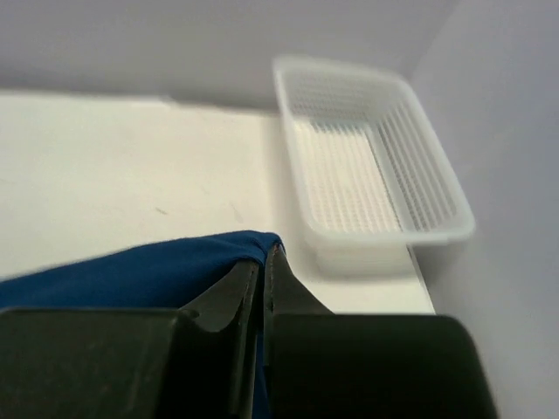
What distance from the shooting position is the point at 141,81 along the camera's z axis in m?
0.58

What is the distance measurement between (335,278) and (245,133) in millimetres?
303

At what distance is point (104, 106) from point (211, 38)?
0.22m

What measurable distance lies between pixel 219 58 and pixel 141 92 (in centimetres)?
15.4

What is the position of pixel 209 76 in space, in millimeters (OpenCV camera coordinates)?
(-121, -238, 586)

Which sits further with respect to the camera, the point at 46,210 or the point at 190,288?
the point at 46,210

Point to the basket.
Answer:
(367, 170)

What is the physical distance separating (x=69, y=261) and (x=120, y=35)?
1.111 feet

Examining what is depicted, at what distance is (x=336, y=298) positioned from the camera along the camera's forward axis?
0.49 meters

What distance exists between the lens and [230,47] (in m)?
0.55

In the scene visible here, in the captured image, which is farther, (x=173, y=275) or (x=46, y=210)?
(x=46, y=210)

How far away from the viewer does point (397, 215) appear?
1.984 feet

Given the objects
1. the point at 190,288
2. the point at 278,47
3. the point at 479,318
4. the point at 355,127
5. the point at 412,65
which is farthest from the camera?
the point at 355,127

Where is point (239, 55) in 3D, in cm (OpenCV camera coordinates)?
(-6.6, -26.2, 56.0)

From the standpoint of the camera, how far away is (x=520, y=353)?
17.23 inches

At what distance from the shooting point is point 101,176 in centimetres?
50.6

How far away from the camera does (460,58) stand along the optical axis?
0.54 meters

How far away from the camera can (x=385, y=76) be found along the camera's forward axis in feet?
2.02
